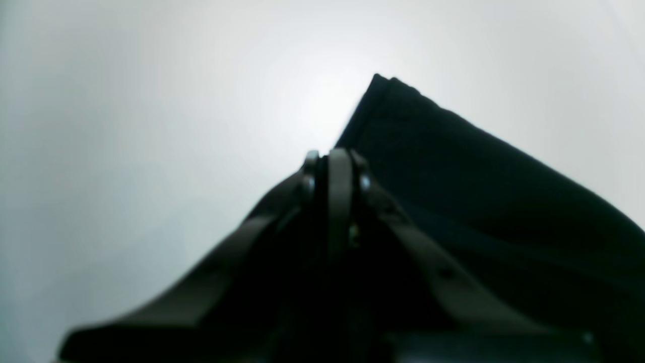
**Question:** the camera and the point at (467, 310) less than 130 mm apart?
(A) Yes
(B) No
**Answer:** A

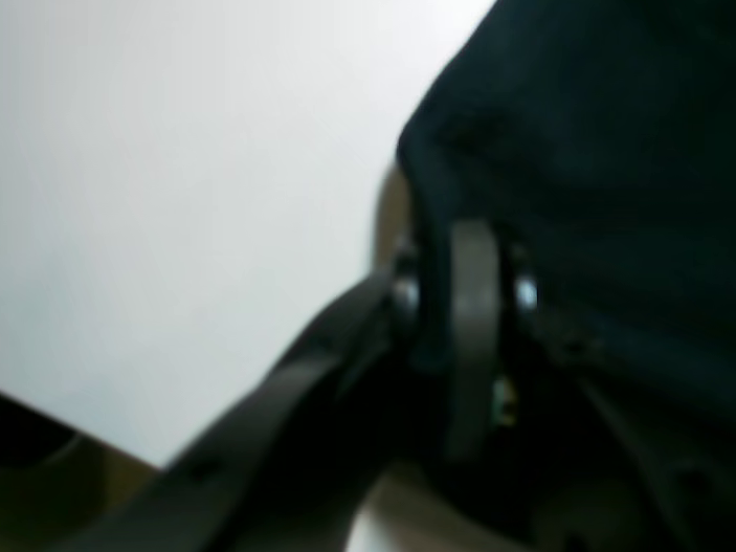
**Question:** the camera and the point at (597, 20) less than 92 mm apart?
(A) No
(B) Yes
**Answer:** A

